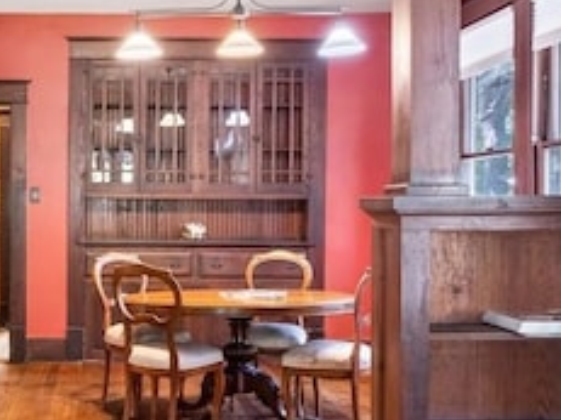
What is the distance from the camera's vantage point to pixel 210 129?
20.6 feet

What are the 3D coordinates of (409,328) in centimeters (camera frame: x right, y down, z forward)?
(34, 34, 236)

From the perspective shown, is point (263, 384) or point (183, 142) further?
point (183, 142)

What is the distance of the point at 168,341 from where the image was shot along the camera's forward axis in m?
3.73

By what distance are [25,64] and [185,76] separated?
126 cm

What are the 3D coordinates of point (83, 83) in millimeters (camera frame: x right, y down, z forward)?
(-1534, -990, 6001)

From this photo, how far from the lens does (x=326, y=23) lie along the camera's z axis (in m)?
6.45

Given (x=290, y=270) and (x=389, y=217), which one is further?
(x=290, y=270)

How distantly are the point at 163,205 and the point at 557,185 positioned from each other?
2.87 m

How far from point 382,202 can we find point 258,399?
2.67 m

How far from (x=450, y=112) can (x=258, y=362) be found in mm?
3093

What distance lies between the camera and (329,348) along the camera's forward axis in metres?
4.07

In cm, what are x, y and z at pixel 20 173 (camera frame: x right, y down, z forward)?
(-201, -29, 586)

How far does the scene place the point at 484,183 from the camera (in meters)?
5.53

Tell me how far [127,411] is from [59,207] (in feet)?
8.26

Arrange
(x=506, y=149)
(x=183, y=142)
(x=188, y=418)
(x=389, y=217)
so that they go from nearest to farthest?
(x=389, y=217)
(x=188, y=418)
(x=506, y=149)
(x=183, y=142)

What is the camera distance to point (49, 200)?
5.93m

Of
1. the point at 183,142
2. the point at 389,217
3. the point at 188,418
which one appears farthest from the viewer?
the point at 183,142

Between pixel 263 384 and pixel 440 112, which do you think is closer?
pixel 440 112

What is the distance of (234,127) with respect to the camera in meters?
6.30

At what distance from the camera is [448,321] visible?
263cm

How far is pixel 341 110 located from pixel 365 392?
224cm

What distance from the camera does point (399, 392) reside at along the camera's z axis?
7.78 ft
